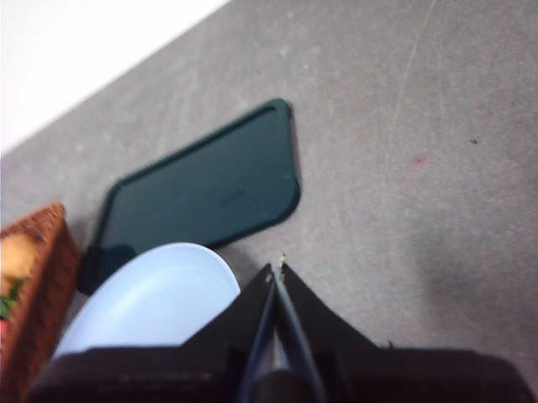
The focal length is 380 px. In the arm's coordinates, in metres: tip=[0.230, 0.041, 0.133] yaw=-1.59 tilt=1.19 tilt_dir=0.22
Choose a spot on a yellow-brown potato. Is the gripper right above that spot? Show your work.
Yellow-brown potato: pixel (19, 248)
Where the gripper would land: (390, 396)
Error right in the picture: about -0.338 m
Error up in the picture: about 0.171 m
Picture right, in the arm's axes = (cos(yaw), sin(yaw)) = (cos(-1.59), sin(-1.59)) = (-0.019, -1.000)
Picture up, in the arm's axes = (-sin(yaw), cos(yaw)) = (1.000, -0.019)
Move = error right * picture right + error up * picture up = -0.338 * (-0.019, -1.000) + 0.171 * (1.000, -0.019) = (0.177, 0.335) m
Target = tip + move = (0.230, 0.041) + (0.177, 0.335) = (0.407, 0.376) m
Length of the move = sqrt(0.177^2 + 0.335^2) = 0.379 m
Lined up (within 0.02 m)? 0.379 >= 0.02, so no
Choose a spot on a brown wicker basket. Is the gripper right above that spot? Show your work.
Brown wicker basket: pixel (36, 316)
Where the gripper would land: (390, 396)
Error right in the picture: about -0.285 m
Error up in the picture: about 0.091 m
Picture right, in the arm's axes = (cos(yaw), sin(yaw)) = (cos(-1.59), sin(-1.59)) = (-0.019, -1.000)
Picture up, in the arm's axes = (-sin(yaw), cos(yaw)) = (1.000, -0.019)
Move = error right * picture right + error up * picture up = -0.285 * (-0.019, -1.000) + 0.091 * (1.000, -0.019) = (0.096, 0.283) m
Target = tip + move = (0.230, 0.041) + (0.096, 0.283) = (0.326, 0.324) m
Length of the move = sqrt(0.096^2 + 0.283^2) = 0.299 m
Lined up (within 0.02 m)? 0.299 >= 0.02, so no
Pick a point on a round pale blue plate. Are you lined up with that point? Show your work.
Round pale blue plate: pixel (172, 289)
Where the gripper would land: (390, 396)
Error right in the picture: about -0.163 m
Error up in the picture: about 0.103 m
Picture right, in the arm's axes = (cos(yaw), sin(yaw)) = (cos(-1.59), sin(-1.59)) = (-0.019, -1.000)
Picture up, in the arm's axes = (-sin(yaw), cos(yaw)) = (1.000, -0.019)
Move = error right * picture right + error up * picture up = -0.163 * (-0.019, -1.000) + 0.103 * (1.000, -0.019) = (0.106, 0.161) m
Target = tip + move = (0.230, 0.041) + (0.106, 0.161) = (0.336, 0.202) m
Length of the move = sqrt(0.106^2 + 0.161^2) = 0.193 m
Lined up (within 0.02 m)? 0.193 >= 0.02, so no
